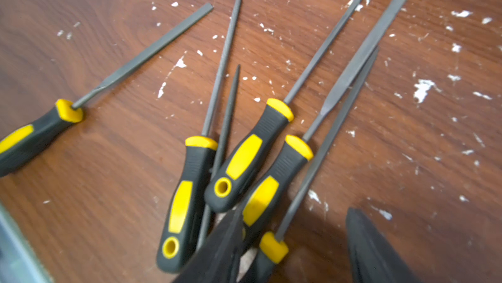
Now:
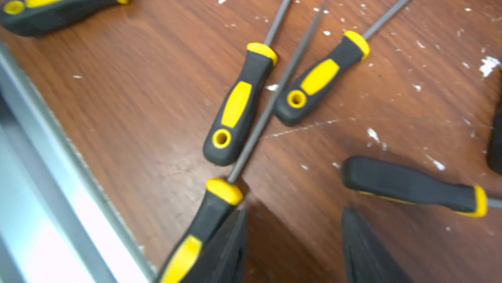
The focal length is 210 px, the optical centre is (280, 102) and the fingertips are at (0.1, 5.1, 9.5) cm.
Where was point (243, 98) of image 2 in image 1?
[186, 198]
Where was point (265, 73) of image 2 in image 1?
[206, 161]
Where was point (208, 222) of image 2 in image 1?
out of view
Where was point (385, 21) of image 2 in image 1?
[308, 73]
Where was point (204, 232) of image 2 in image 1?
out of view
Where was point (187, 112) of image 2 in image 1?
[140, 214]
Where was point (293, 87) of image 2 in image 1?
[220, 175]
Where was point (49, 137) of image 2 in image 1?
[28, 266]
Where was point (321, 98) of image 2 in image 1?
[249, 177]
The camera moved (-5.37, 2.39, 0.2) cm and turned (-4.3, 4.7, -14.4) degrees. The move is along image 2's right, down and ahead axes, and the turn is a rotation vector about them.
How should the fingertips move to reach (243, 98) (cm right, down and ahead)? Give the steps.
Match in image 1: (186, 198)
Lens distortion: small
Without the rotation = (186, 198) rotated by (4.3, -4.7, 14.4) degrees = (148, 155)
Parallax in x = 148 − 243 = -95 px
Pixels from centre = 148 − 280 = -132 px
Depth = (focal length × move right − pixels from centre × move ahead) / parallax = (210 × (-5.37) − (-132) × 0.2) / (-95) = (-1127.7 − (-26.4)) / (-95) = -1101.3 / (-95) = 11.6 cm
Right of the camera = (x − centre x) × depth / focal length = (243 − 280) × 11.6 / 210 = -2.0 cm
Down from the camera = (y − centre y) × depth / focal length = (98 − 102) × 11.6 / 210 = -0.2 cm
From the fingertips = (right, down, depth) − fingertips = (-2.0, -0.2, 11.6) − (0.1, 5.1, 9.5) = (-2.1, -5.3, 2.1) cm
Would closing now pinch that exact spot? no
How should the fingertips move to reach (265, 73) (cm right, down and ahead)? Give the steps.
Match in image 1: (206, 161)
Lens distortion: small
Without the rotation = (206, 161) rotated by (4.3, -4.7, 14.4) degrees = (177, 124)
Parallax in x = 177 − 265 = -88 px
Pixels from centre = 177 − 280 = -103 px
Depth = (focal length × move right − pixels from centre × move ahead) / parallax = (210 × (-5.37) − (-103) × 0.2) / (-88) = (-1127.7 − (-20.6)) / (-88) = -1107.1 / (-88) = 12.6 cm
Right of the camera = (x − centre x) × depth / focal length = (265 − 280) × 12.6 / 210 = -0.9 cm
Down from the camera = (y − centre y) × depth / focal length = (73 − 102) × 12.6 / 210 = -1.7 cm
From the fingertips = (right, down, depth) − fingertips = (-0.9, -1.7, 12.6) − (0.1, 5.1, 9.5) = (-1.0, -6.8, 3.1) cm
Would closing now pinch that exact spot? no
